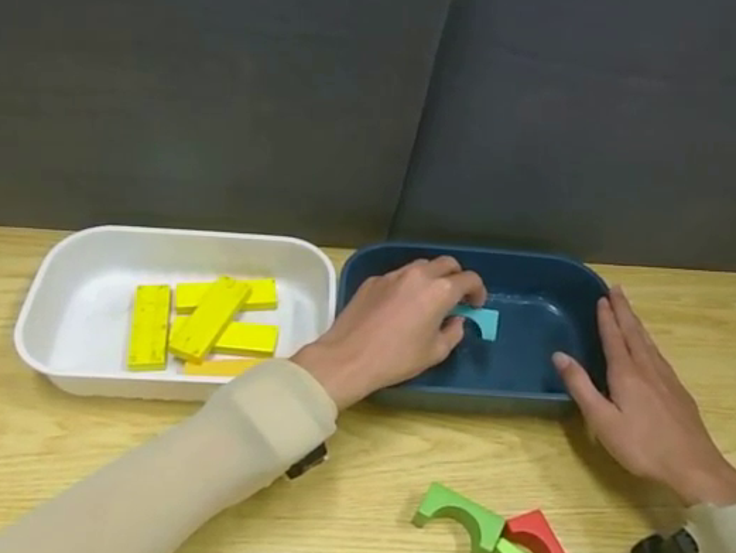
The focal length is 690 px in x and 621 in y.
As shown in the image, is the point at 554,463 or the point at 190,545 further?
the point at 554,463

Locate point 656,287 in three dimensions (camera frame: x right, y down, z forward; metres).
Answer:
(0.295, 0.012, 0.703)

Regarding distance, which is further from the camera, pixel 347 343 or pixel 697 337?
pixel 697 337

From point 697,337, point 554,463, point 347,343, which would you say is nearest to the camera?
point 347,343

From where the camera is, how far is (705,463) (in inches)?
18.88

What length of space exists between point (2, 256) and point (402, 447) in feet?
1.413

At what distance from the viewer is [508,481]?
55.8 cm

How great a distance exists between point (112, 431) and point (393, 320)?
25.6 cm

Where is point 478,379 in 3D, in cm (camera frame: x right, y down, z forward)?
(9.7, 10.0, 61.4)

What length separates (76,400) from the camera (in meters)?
0.575

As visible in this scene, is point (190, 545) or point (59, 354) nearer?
point (190, 545)

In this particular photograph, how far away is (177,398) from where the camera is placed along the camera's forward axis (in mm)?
582

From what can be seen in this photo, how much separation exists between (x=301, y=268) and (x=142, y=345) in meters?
0.165

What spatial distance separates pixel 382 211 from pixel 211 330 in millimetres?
191

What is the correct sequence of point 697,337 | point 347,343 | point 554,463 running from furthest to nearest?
point 697,337 > point 554,463 > point 347,343

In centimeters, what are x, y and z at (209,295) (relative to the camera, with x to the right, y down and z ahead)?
(-14.0, 1.8, 61.4)

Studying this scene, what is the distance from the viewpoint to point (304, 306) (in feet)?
2.145

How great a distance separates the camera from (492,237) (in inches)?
26.64

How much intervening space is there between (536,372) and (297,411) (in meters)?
0.280

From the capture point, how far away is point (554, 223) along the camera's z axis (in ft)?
2.140

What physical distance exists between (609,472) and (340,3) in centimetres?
45.0

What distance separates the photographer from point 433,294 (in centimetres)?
48.4

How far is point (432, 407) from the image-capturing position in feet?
1.935
